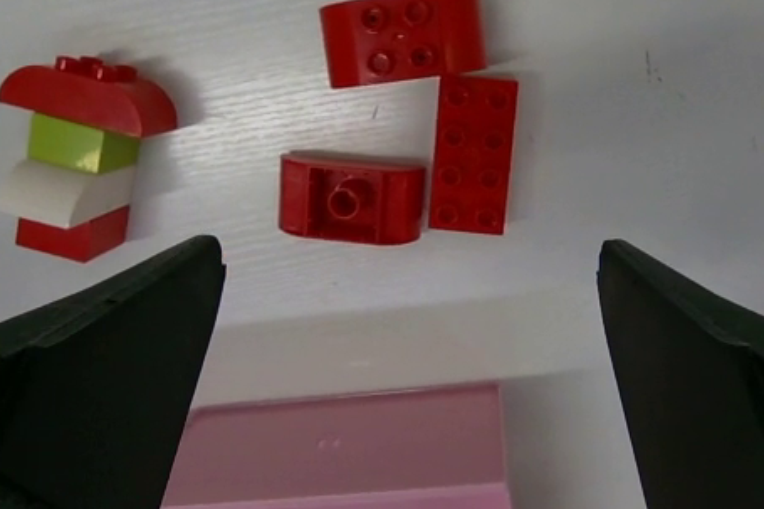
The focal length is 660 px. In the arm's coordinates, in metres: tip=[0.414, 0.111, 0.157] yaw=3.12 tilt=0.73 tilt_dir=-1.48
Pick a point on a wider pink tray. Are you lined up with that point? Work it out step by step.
Wider pink tray: pixel (382, 484)
Spot straight below the gripper: (450, 174)
Error right in the image ≈ -0.021 m
Error up in the image ≈ -0.107 m
Image right, in the arm's axes = (cos(yaw), sin(yaw)) = (cos(3.12), sin(3.12)) = (-1.000, 0.022)
Image up, in the arm's axes = (-sin(yaw), cos(yaw)) = (-0.022, -1.000)
Move = error right * image right + error up * image up = -0.021 * (-1.000, 0.022) + (-0.107) * (-0.022, -1.000) = (0.023, 0.107) m
Goal = tip + move = (0.414, 0.111) + (0.023, 0.107) = (0.437, 0.218) m
Distance to move = sqrt(0.023^2 + 0.107^2) = 0.109 m
Lined up (within 0.02 m)? 0.109 >= 0.02, so no
